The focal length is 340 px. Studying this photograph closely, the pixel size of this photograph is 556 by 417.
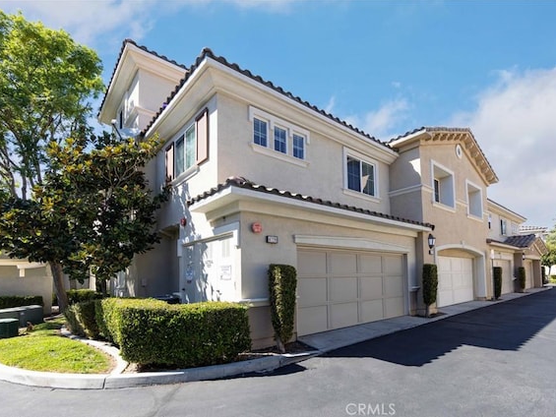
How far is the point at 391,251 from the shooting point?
38.0 feet

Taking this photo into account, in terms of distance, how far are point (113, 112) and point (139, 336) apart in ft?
48.7

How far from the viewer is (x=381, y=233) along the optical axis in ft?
36.8

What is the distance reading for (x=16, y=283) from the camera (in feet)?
46.5

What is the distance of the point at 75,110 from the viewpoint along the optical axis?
1533 cm

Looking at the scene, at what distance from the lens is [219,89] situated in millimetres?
8672

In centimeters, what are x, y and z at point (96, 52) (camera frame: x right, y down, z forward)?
(-874, -754, 1673)

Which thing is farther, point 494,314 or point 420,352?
point 494,314

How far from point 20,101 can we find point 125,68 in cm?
436

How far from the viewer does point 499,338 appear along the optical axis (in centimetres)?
898

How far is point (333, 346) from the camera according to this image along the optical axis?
7985 millimetres

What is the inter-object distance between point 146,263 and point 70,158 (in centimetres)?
426

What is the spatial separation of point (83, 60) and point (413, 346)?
17877 mm

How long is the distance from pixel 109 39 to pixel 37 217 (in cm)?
796

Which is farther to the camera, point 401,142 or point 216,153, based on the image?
point 401,142

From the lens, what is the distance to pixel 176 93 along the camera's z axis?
9.55 meters

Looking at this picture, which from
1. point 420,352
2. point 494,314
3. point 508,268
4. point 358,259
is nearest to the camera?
point 420,352

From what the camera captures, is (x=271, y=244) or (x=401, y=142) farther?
(x=401, y=142)

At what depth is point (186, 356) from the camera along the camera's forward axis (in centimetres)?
623

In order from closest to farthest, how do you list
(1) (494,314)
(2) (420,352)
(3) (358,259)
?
1. (2) (420,352)
2. (3) (358,259)
3. (1) (494,314)

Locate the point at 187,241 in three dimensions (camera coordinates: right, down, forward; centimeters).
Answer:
(-264, 96, 1005)

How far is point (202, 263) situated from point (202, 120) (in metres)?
3.88

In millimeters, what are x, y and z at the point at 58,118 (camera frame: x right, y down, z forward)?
(-10042, -4128, 15900)
